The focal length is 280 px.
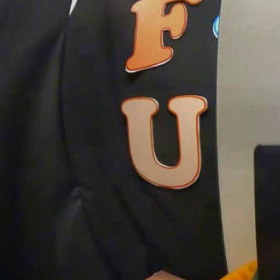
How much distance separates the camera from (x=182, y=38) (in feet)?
2.59

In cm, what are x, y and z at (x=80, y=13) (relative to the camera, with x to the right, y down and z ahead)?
(-32.0, -56.4, 106.3)

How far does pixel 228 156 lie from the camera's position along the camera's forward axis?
15.6 cm

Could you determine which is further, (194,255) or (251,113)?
(194,255)

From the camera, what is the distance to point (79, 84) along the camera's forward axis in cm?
103.9

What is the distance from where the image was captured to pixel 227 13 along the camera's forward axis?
152 millimetres

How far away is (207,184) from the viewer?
2.490 feet

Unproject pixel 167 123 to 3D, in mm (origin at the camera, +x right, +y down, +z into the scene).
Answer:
(80, -53, 821)

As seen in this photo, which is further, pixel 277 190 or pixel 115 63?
pixel 115 63

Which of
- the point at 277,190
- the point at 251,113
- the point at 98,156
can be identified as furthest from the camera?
the point at 98,156

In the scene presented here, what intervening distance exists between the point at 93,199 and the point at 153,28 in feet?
2.26

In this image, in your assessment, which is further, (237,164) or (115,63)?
(115,63)

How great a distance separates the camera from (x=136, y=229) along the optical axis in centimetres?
99.2

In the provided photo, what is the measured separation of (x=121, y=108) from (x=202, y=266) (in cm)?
63.8

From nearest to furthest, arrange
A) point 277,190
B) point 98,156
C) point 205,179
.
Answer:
1. point 277,190
2. point 205,179
3. point 98,156

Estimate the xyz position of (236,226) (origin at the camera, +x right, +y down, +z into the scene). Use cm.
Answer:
(5.4, 6.0, 15.5)

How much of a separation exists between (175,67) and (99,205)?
23.96 inches

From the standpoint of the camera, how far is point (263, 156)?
0.10 meters

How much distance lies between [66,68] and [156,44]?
403 mm

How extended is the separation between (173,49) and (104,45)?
0.32 metres

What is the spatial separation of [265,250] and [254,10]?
152 mm

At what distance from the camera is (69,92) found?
104.2cm

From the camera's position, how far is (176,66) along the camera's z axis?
79.8 cm
